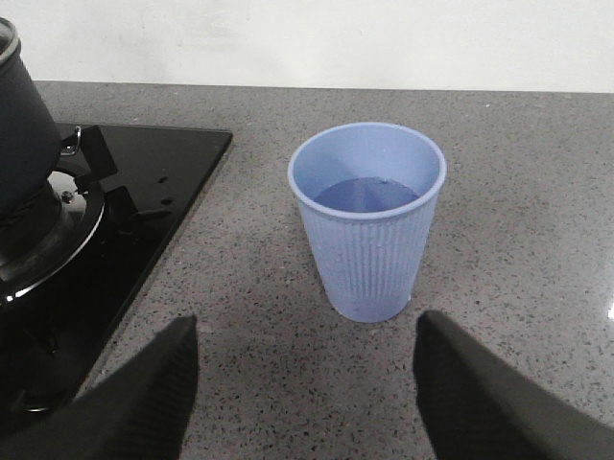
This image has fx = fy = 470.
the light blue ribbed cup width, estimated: 7.1 centimeters
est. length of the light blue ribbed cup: 11.2 centimeters
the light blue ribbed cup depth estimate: 23.7 centimeters
